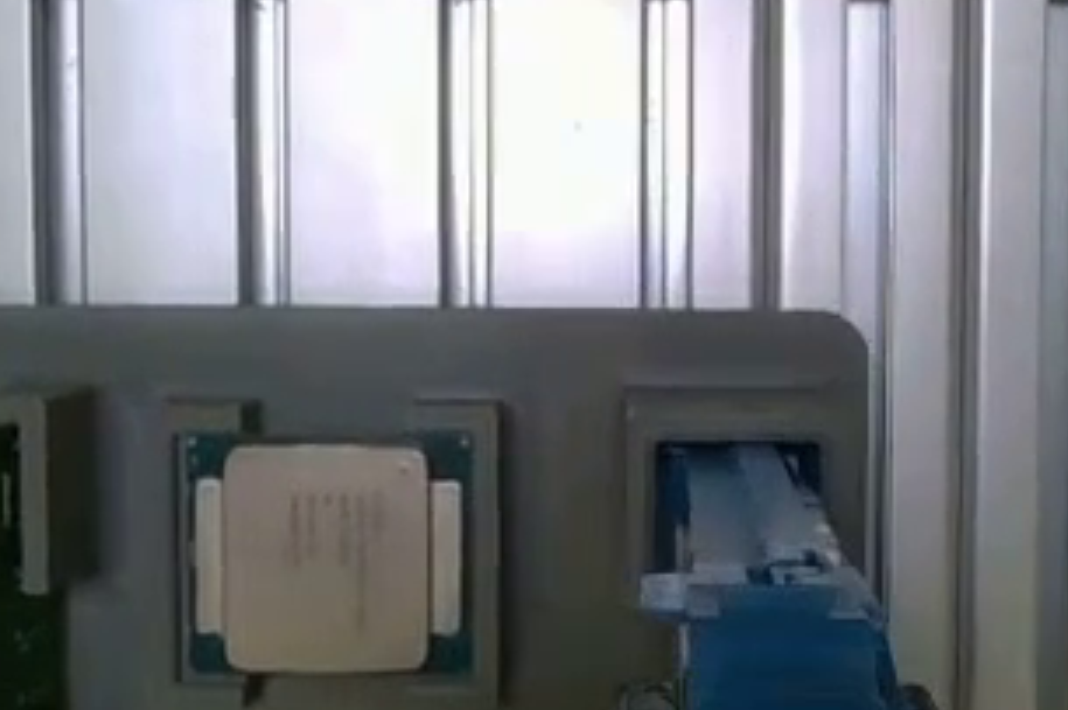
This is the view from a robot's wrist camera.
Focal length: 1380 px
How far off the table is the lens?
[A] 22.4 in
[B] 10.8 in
[B]

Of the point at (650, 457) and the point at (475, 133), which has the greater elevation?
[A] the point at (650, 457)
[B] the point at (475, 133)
[A]

